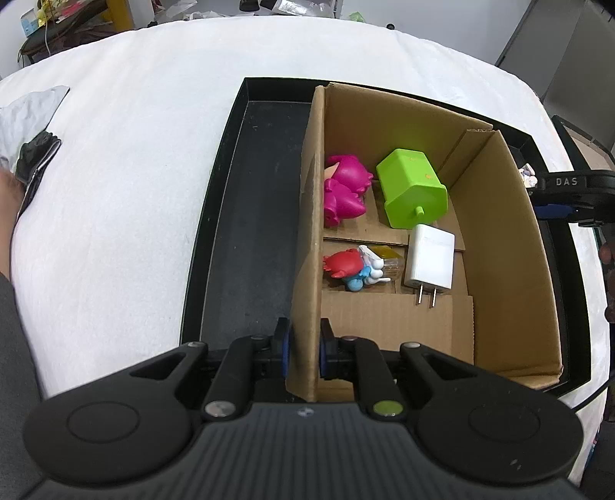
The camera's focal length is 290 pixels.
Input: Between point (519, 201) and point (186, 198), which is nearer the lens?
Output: point (519, 201)
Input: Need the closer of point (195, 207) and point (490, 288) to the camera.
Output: point (490, 288)
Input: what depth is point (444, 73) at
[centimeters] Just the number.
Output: 37.2
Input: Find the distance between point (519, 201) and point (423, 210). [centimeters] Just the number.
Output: 8.0
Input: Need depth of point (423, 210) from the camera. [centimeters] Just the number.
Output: 21.1
